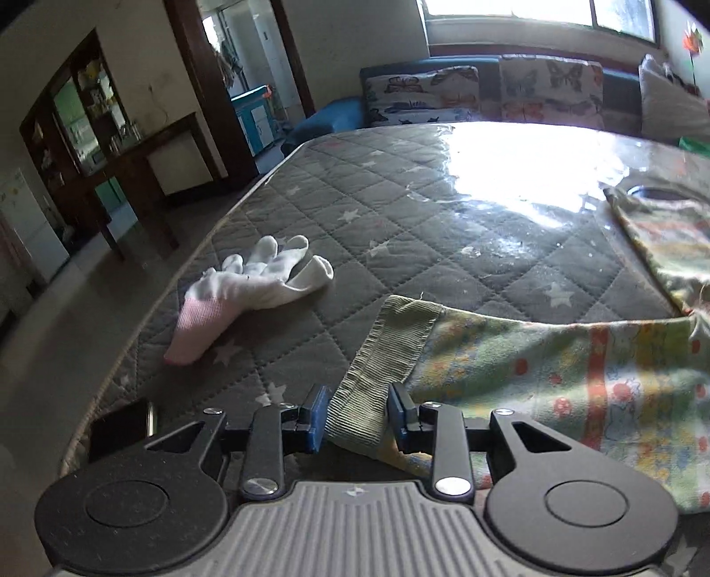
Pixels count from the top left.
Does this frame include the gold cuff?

No.

